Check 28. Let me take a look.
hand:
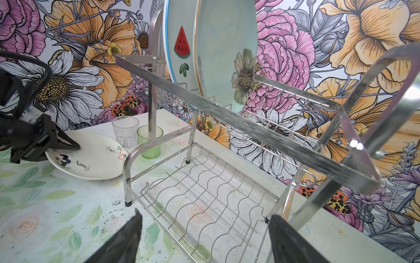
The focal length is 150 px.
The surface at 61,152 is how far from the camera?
That's 0.374m.
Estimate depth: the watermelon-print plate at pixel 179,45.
About 0.200m.
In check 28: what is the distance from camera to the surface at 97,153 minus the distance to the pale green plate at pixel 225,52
I'd say 0.228m.
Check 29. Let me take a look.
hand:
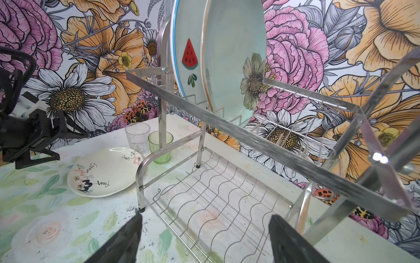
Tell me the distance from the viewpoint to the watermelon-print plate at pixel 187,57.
Its depth is about 0.201m.
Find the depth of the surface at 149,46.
Approximately 0.677m.
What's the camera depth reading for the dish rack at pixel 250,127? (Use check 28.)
Somewhere near 0.123m.
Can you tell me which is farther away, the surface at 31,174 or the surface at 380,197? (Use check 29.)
It's the surface at 31,174.
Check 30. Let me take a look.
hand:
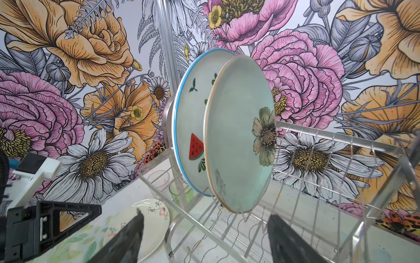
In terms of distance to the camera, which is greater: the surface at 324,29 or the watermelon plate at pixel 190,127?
Farther: the surface at 324,29
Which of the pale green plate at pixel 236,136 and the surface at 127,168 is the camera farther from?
The surface at 127,168 is further away.
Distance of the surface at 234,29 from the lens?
0.497m from the camera.
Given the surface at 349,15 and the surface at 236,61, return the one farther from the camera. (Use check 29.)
The surface at 349,15 is farther.
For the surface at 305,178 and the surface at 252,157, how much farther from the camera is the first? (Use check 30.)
It's 0.306m farther away.
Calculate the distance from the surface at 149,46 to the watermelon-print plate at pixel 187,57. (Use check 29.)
It comes to 0.607m.
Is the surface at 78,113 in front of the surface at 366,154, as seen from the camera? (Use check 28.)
No
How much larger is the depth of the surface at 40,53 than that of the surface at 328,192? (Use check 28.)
Estimated 0.283m.
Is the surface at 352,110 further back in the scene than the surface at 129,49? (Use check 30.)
No
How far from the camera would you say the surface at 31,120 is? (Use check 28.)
It's about 0.343m away.
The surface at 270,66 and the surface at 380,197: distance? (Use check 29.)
Somewhere around 0.517m.
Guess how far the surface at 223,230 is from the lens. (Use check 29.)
About 0.384m from the camera.
